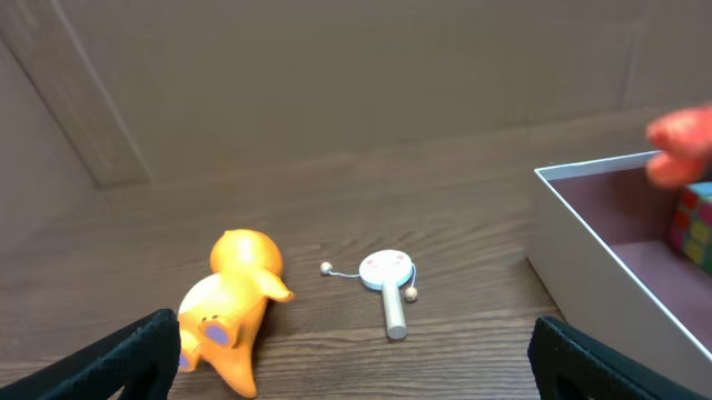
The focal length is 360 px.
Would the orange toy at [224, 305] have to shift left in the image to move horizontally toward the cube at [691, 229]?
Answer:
No
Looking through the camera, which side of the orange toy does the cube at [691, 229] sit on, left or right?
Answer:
Right
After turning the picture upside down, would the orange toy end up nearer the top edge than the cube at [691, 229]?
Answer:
Yes
